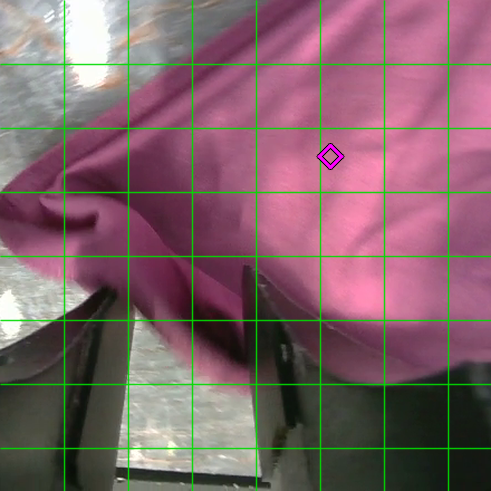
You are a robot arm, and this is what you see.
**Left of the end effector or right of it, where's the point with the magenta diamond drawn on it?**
Pretty sure it's right.

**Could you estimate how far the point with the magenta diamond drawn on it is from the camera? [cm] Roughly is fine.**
Estimated at 14 cm.

